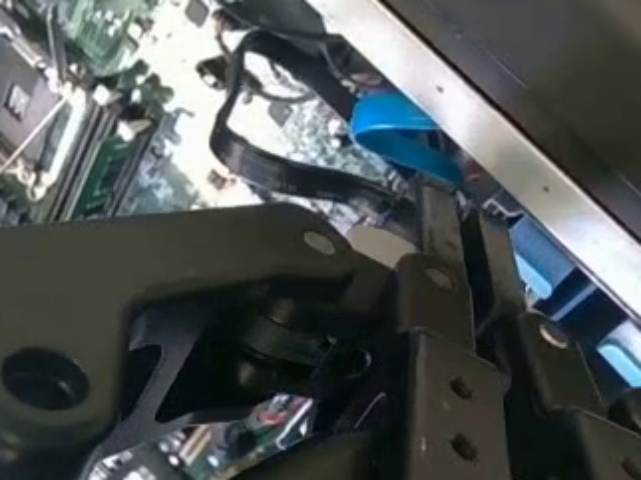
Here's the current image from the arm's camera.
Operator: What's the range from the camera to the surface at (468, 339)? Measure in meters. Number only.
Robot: 0.105
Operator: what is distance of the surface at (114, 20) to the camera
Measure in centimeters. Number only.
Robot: 39.4
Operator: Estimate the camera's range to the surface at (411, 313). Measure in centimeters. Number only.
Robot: 10.6
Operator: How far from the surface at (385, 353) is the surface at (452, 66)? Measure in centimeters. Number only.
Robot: 6.9
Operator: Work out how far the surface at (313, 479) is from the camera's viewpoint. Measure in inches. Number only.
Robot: 3.2
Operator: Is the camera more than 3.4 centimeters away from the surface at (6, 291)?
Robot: Yes.
